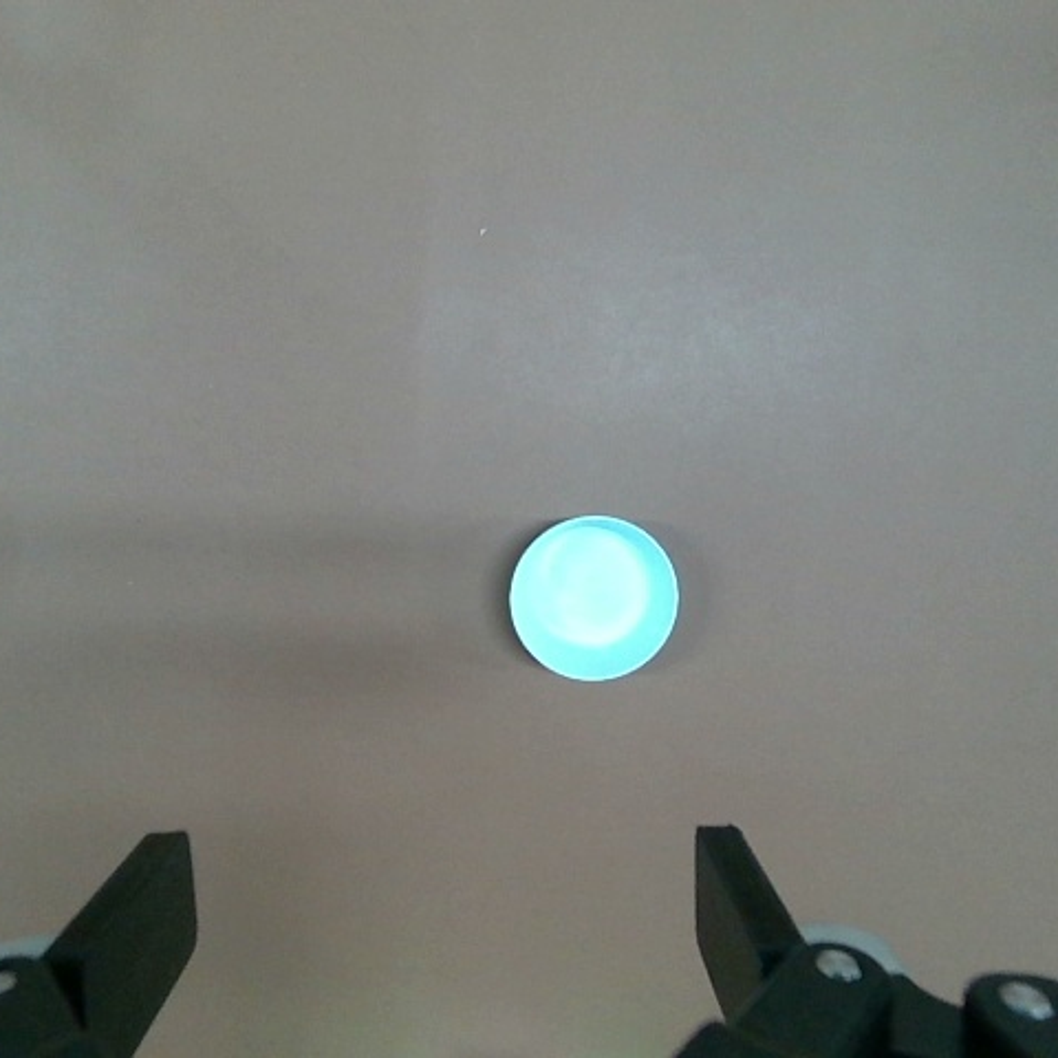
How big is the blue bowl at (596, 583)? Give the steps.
Actual span ≈ 12.3 cm
Edges: (510, 598), (677, 598)
Apparent span = 677 - 510 = 167 px
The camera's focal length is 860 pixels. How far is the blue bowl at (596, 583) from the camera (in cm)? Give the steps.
Distance from the camera = focal length × actual span / apparent span = 860 × 12.3 / 167 = 63.3 cm
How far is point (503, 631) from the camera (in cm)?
65.7
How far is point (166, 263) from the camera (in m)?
0.63
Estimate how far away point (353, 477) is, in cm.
64.4
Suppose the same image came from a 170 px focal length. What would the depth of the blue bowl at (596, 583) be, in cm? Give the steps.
Distance from the camera = focal length × actual span / apparent span = 170 × 12.3 / 167 = 12.5 cm
